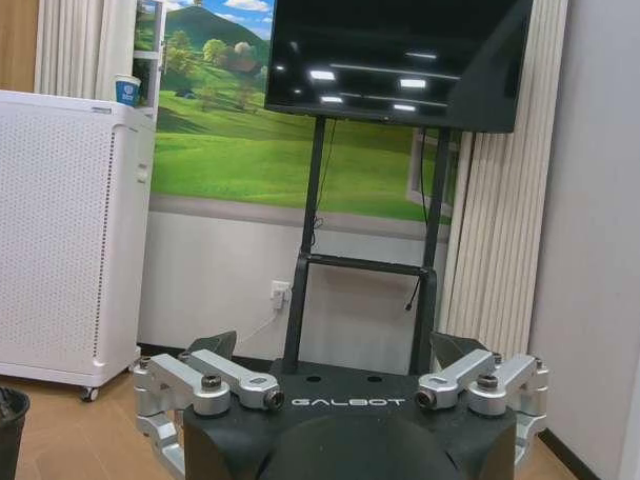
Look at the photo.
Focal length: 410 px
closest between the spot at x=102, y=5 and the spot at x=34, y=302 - The spot at x=34, y=302.
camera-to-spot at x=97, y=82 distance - 6 ft.
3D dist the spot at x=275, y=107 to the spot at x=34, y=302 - 4 ft.
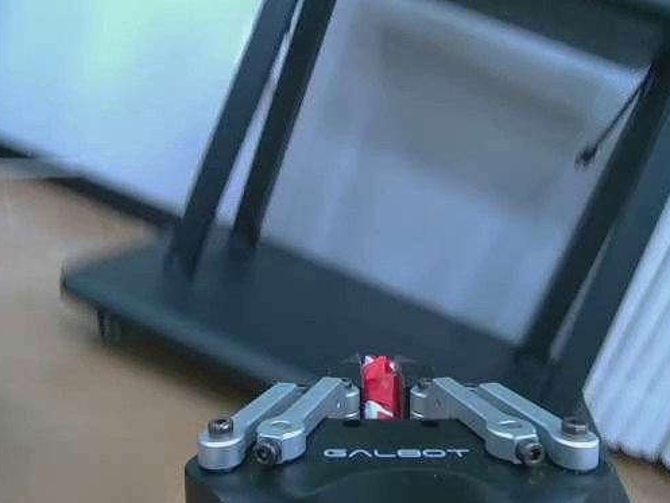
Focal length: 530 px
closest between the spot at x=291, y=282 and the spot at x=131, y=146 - The spot at x=291, y=282.
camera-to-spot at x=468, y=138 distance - 3 ft.
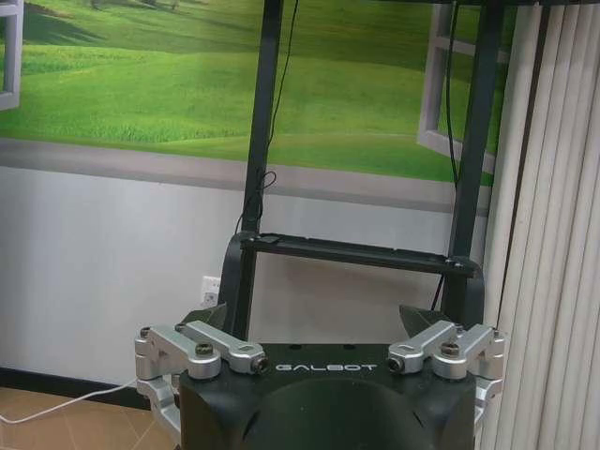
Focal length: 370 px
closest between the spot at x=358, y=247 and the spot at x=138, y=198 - The spot at x=358, y=247.
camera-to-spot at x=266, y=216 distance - 3 ft.
